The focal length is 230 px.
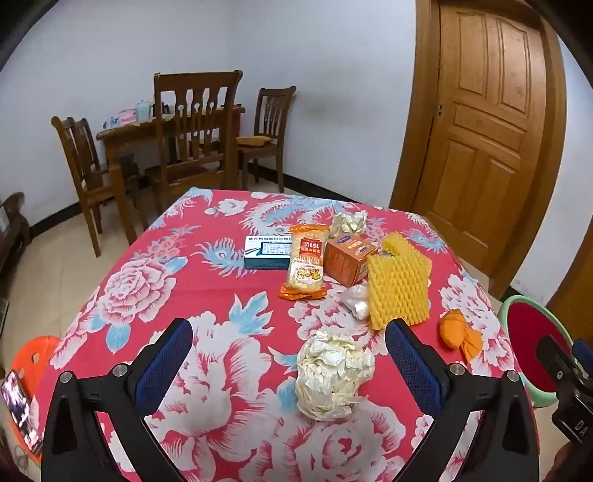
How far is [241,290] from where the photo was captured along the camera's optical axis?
0.253 metres

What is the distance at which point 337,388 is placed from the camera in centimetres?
13.6

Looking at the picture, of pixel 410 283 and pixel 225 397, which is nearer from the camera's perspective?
pixel 225 397

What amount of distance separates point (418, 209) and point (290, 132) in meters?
1.200

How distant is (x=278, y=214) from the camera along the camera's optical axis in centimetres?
41.6

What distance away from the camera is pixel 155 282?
9.67 inches

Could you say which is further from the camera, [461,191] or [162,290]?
[461,191]

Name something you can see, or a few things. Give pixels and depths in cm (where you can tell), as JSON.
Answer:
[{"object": "blue-white carton", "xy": [265, 252], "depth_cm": 28.6}, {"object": "crumpled white paper ball", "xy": [333, 375], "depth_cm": 13.9}, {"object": "noodle packet", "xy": [305, 261], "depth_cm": 25.7}, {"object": "small clear plastic bag", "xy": [355, 305]}, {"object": "orange box", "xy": [348, 259], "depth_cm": 25.7}, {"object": "yellow foam fruit net", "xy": [400, 289]}]

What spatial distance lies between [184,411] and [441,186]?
1.723m

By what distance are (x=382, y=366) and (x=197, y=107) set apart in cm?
111.1

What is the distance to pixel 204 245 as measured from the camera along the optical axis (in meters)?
0.321

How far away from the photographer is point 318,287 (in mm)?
245

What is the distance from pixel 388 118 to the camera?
3.997 feet

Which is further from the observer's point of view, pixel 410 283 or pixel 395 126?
pixel 395 126

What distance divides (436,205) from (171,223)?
1.629 m

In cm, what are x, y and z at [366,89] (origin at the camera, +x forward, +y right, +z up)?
(122.7, 46.4, 100.3)

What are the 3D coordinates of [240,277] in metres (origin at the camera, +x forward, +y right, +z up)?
(0.270, -0.067, -0.044)

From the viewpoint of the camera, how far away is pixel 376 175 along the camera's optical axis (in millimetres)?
1441
